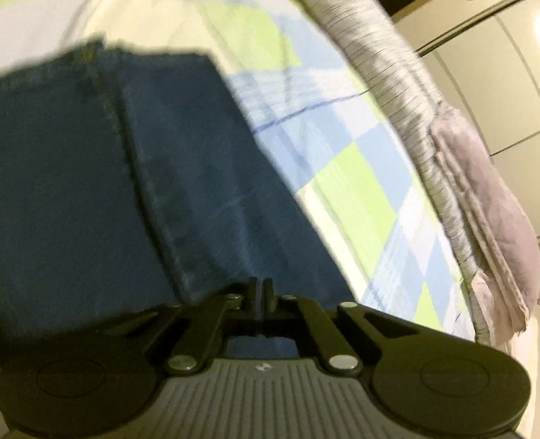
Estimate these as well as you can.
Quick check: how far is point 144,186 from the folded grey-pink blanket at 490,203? approximately 73.1 centimeters
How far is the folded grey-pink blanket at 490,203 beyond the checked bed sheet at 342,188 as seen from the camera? approximately 24.5 centimeters
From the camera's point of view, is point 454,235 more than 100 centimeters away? no
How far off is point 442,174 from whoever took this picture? approximately 54.9 centimeters
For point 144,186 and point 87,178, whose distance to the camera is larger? point 144,186
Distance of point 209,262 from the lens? approximately 15.3 centimeters
